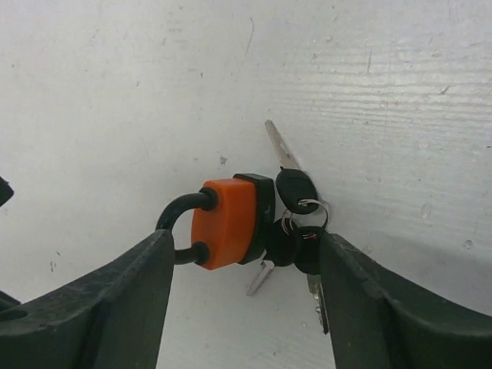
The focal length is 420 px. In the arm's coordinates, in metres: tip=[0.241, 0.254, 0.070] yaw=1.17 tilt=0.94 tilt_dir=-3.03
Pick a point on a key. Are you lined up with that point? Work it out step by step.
Key: pixel (294, 184)
Spot straight below the gripper: (245, 240)
Error right in the picture ≈ -0.013 m (measured in the arm's xy plane; from this camera angle, the point appears right of the landing spot)
Error up in the picture ≈ 0.016 m
Picture right, in the arm's axes = (cos(yaw), sin(yaw)) = (cos(1.17), sin(1.17)) = (0.390, 0.921)
Picture up, in the arm's axes = (-sin(yaw), cos(yaw)) = (-0.921, 0.390)
Move = error right × picture right + error up × picture up = -0.013 × (0.390, 0.921) + 0.016 × (-0.921, 0.390) = (-0.020, -0.006) m
Target = tip + move = (0.241, 0.254) + (-0.020, -0.006) = (0.221, 0.248) m
Length of the move = √((-0.020)² + (-0.006)²) = 0.021 m
Lined up (within 0.02 m)? 0.021 ≥ 0.02, so no
